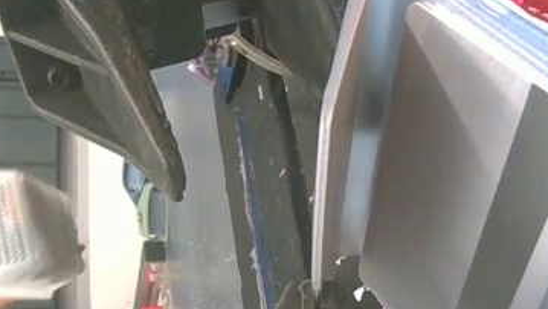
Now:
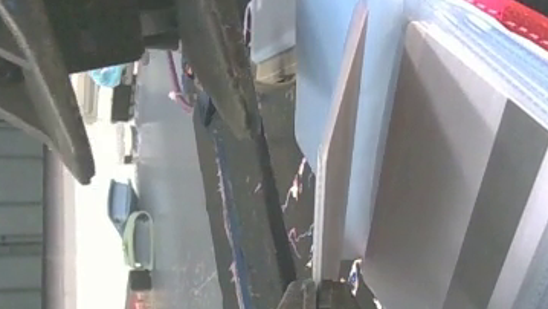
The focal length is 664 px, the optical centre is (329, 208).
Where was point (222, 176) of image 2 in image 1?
[243, 157]
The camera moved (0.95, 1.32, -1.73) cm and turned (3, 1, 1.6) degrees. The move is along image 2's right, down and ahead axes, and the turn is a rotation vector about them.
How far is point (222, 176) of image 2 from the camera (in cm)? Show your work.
Match in image 1: (243, 157)
Lens distortion: small
Without the rotation = (243, 157) rotated by (-3, -1, -1.6) degrees = (231, 194)
Parallax in y = 194 - 176 = 18 px
Pixels from centre = 194 - 208 = -14 px
Depth = (focal length * move down - pixels from centre * move ahead) / parallax = (664 * 1.32 - (-14) * (-1.73)) / 18 = (876.48 - 24.22) / 18 = 852.26 / 18 = 47.3 cm
